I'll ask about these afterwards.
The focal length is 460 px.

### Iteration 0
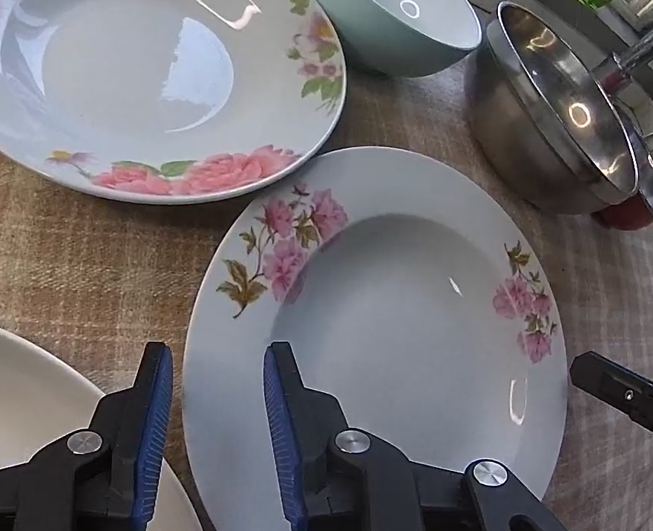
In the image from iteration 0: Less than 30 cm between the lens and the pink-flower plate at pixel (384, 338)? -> yes

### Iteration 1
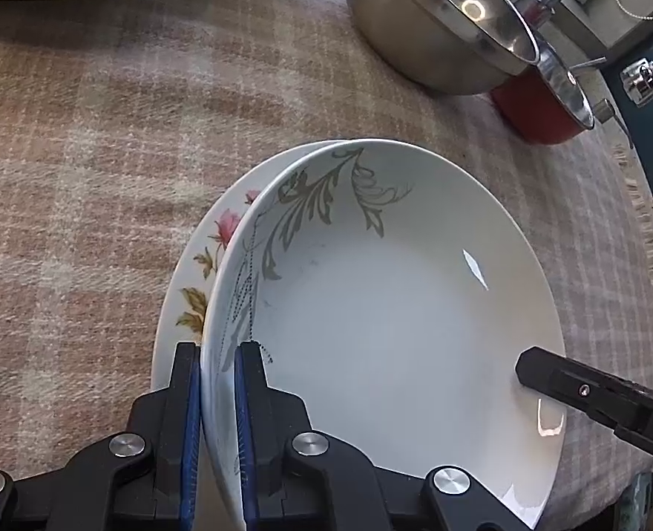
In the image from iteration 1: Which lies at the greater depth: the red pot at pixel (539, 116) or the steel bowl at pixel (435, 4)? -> the red pot

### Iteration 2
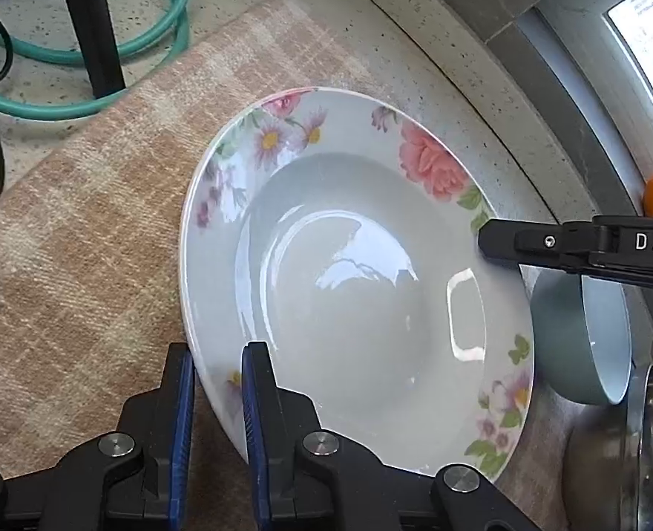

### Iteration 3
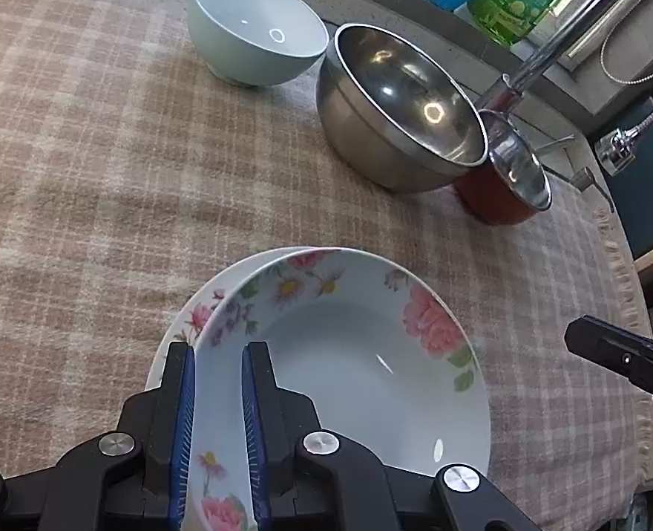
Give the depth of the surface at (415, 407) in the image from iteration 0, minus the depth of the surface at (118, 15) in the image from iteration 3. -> -10.5 cm
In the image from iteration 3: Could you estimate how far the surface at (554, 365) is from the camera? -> 40.7 cm

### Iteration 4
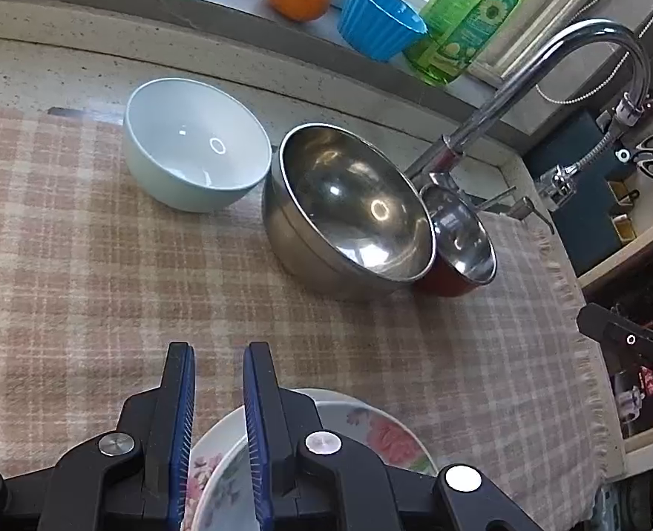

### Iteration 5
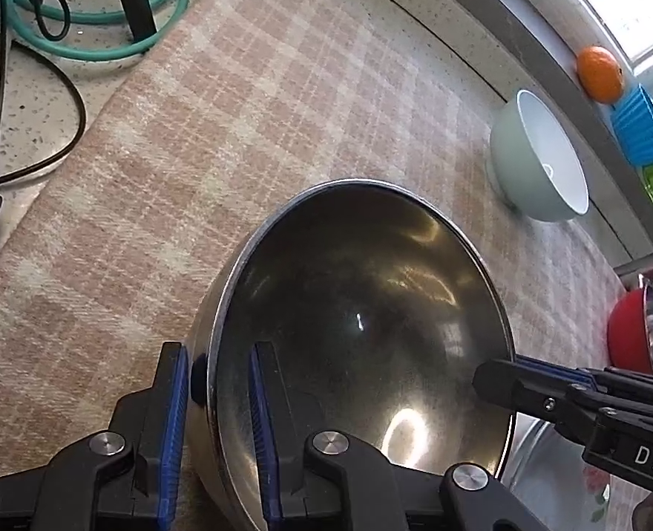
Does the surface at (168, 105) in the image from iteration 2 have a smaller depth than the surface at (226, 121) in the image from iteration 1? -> yes
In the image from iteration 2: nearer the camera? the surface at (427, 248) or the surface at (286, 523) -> the surface at (286, 523)
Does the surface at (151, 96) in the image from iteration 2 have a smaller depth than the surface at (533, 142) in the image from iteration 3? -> yes
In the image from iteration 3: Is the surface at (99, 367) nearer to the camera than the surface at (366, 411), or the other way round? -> the surface at (99, 367)
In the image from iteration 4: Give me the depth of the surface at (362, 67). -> 54.3 cm
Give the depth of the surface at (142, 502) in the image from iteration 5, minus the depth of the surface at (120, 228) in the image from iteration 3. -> -17.1 cm
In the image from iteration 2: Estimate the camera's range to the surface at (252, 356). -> 11.2 cm
